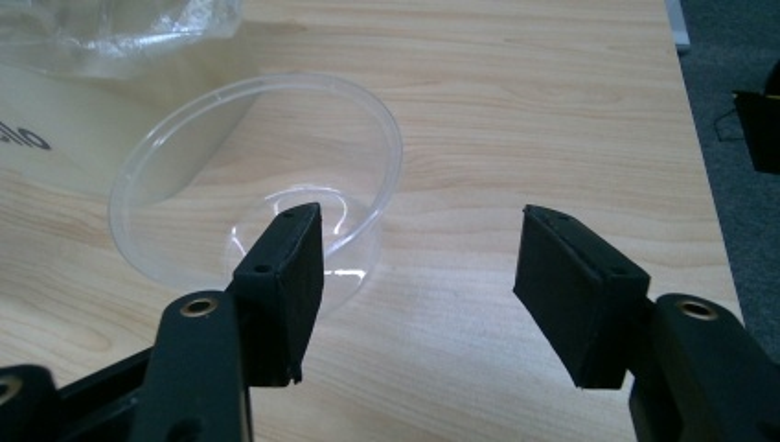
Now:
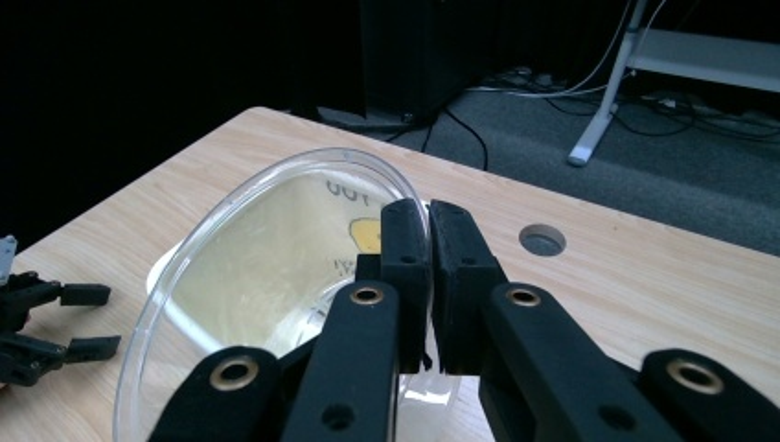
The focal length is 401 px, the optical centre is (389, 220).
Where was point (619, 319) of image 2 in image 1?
[463, 21]
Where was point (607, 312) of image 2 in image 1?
[452, 19]
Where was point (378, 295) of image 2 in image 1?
on the gripper
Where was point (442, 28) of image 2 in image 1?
out of view
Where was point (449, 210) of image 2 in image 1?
on the gripper
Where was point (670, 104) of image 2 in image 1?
out of view
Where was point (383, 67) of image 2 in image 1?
out of view
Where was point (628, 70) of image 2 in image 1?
out of view
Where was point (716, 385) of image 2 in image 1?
on the gripper
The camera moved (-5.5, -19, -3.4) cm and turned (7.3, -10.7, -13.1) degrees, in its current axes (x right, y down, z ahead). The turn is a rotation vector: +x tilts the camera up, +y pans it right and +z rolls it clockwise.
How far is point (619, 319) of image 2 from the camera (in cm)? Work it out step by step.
Same point in image 1: (463, 21)
Lens distortion: small
With the camera's turn undone = (463, 21) rotated by (-7.3, 10.7, 13.1) degrees = (577, 101)
Shift in y = 101 - 319 = -218 px
Pixels from centre = 101 - 220 = -119 px
Depth = (focal length · move down - pixels from centre · move ahead) / shift = (401 · (-19) - (-119) · (-3.4)) / (-218) = (-7619 - 404.6) / (-218) = -8023.6 / (-218) = 36.8 cm
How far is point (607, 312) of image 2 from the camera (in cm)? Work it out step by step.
Same point in image 1: (452, 19)
Lens distortion: small
With the camera's turn undone = (452, 19) rotated by (-7.3, 10.7, 13.1) degrees = (565, 97)
Shift in y = 97 - 312 = -215 px
Pixels from centre = 97 - 220 = -123 px
Depth = (focal length · move down - pixels from centre · move ahead) / shift = (401 · (-19) - (-123) · (-3.4)) / (-215) = (-7619 - 418.2) / (-215) = -8037.2 / (-215) = 37.4 cm
